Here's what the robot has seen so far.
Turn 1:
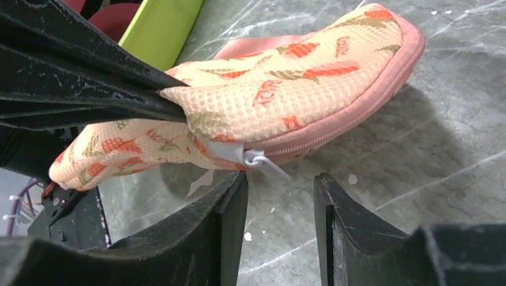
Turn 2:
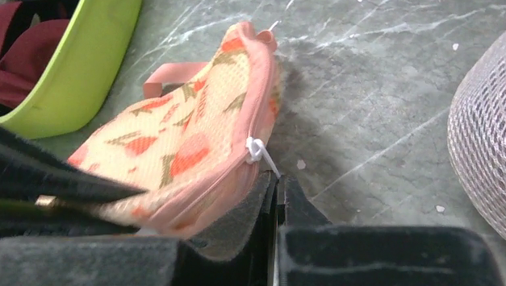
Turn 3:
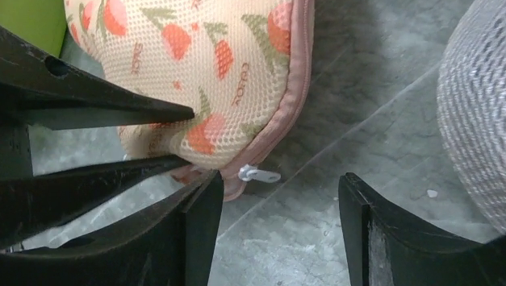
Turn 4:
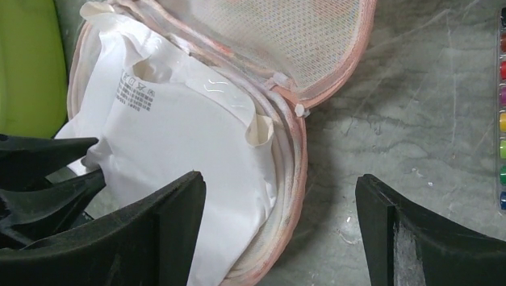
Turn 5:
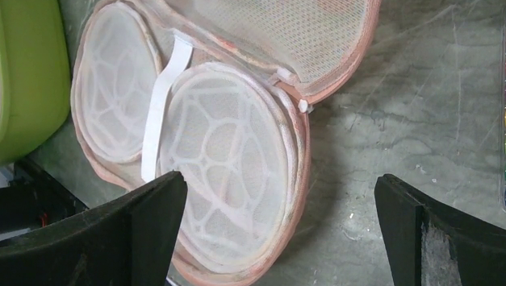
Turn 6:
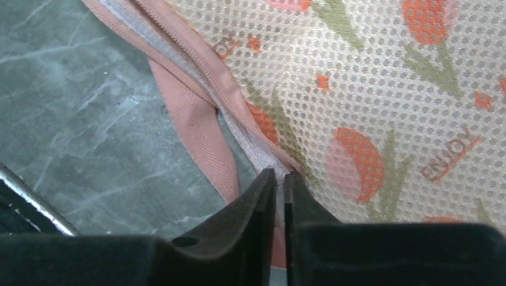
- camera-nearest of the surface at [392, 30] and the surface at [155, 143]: The surface at [392, 30].
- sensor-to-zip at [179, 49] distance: 0.142 m.
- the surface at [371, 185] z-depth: 0.131 m.
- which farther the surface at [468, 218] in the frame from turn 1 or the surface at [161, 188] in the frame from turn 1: The surface at [161, 188] in the frame from turn 1.
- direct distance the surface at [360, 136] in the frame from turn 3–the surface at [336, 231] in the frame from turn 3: 0.051 m.
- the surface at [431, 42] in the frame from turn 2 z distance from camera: 0.225 m.
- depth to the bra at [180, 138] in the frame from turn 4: 0.250 m.
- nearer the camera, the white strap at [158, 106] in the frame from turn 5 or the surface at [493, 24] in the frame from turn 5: The surface at [493, 24] in the frame from turn 5.
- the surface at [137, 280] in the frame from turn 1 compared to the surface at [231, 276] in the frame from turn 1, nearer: The surface at [137, 280] in the frame from turn 1.
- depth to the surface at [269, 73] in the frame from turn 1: 0.166 m.
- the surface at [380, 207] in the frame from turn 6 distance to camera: 0.132 m.
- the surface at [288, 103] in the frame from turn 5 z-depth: 0.215 m.
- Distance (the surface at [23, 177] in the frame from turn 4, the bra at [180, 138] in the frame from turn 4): 0.123 m.
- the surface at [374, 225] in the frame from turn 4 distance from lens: 0.111 m.
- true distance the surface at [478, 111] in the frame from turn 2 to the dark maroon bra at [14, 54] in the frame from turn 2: 0.515 m.
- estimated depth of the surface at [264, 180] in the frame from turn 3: 0.182 m.
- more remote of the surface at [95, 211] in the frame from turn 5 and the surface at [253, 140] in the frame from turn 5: The surface at [253, 140] in the frame from turn 5.
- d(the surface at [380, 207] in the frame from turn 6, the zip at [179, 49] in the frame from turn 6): 0.100 m.
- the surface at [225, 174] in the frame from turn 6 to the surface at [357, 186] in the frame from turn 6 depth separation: 0.024 m.
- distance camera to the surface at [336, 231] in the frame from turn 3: 0.175 m.
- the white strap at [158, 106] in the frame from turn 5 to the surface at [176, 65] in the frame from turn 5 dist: 0.037 m.
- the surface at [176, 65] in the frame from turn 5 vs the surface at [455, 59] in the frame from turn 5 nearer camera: The surface at [455, 59] in the frame from turn 5.
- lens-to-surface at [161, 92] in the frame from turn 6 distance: 0.153 m.
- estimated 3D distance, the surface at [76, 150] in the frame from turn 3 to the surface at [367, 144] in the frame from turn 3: 0.277 m.
